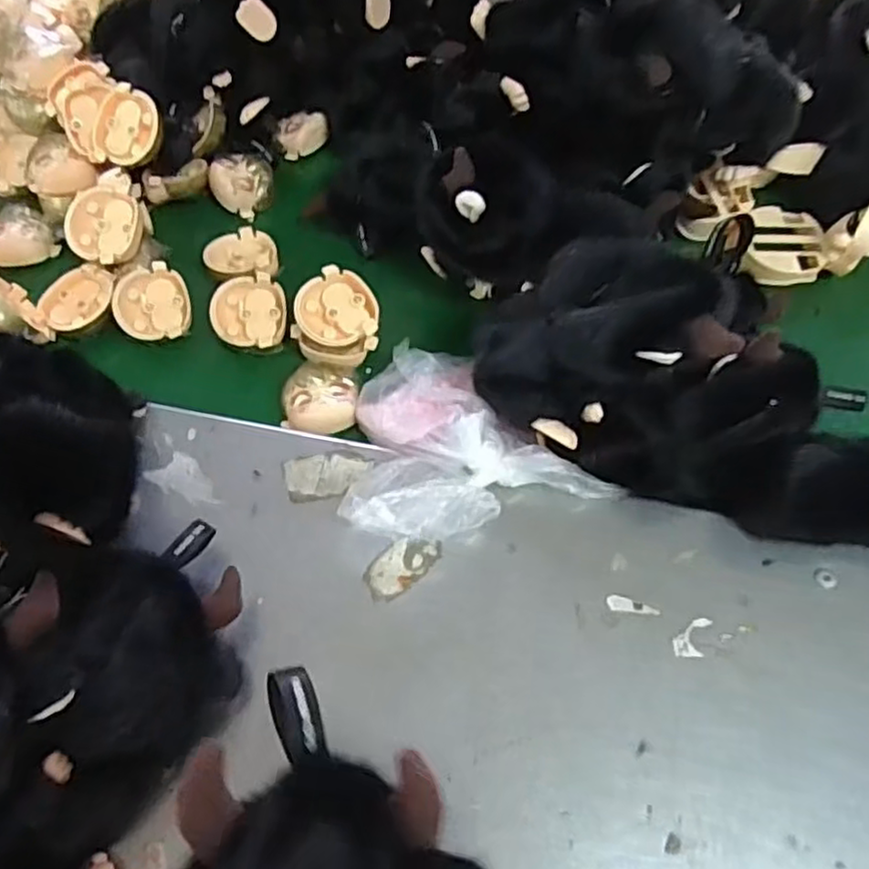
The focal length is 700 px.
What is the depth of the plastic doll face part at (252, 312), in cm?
44.6
